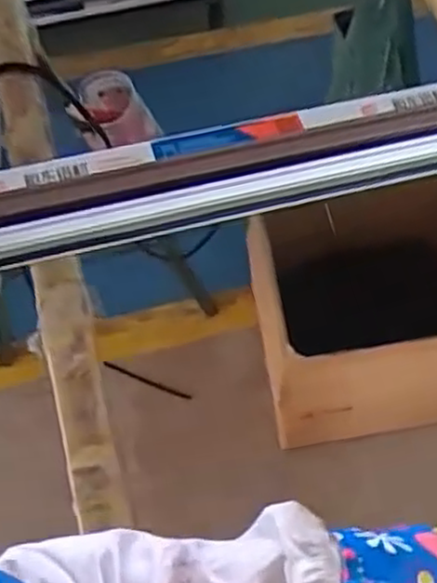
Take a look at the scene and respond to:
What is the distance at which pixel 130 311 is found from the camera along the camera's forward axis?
1735 millimetres

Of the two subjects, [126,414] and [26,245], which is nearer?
[26,245]

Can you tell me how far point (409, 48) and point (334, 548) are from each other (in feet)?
3.686

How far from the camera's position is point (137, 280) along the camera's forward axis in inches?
63.02

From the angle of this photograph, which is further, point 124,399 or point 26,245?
point 124,399

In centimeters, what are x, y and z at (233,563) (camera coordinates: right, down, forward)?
(1.0, 17.7, 46.1)

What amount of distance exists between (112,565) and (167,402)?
1.237 metres

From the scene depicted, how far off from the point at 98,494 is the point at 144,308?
1125 mm

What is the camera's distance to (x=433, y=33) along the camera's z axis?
51.95 inches

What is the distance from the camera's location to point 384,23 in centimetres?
127.3

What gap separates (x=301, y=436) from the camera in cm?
148.6

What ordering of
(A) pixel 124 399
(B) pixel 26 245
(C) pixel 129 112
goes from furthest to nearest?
(A) pixel 124 399 > (C) pixel 129 112 > (B) pixel 26 245

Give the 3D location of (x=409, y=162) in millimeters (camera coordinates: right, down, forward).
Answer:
(217, -145, 820)

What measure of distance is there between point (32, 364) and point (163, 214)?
979mm

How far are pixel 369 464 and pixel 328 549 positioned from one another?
1.266m

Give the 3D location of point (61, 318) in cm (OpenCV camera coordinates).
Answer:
(-15.5, 2.9, 75.2)

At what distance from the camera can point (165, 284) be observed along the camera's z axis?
5.330 ft

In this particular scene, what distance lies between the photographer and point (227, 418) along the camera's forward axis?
66.32 inches

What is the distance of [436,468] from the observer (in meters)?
1.640

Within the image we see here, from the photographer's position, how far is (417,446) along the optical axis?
165.2 centimetres

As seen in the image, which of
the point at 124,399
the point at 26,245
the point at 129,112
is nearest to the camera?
the point at 26,245

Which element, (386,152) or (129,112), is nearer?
(386,152)

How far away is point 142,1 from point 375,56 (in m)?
0.979
